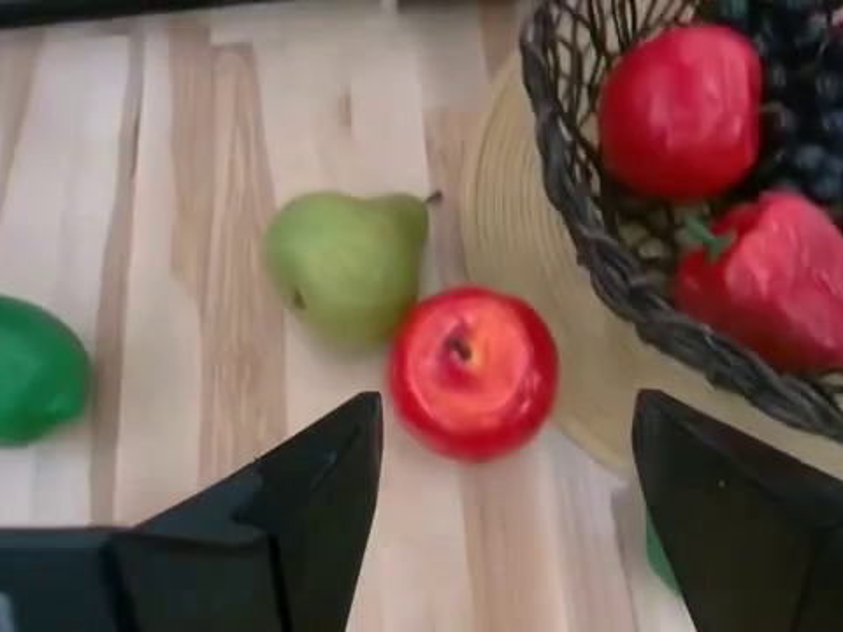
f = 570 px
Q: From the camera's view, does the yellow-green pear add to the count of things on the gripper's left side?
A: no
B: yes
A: B: yes
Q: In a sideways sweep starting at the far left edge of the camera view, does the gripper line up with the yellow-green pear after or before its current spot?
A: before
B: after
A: A: before
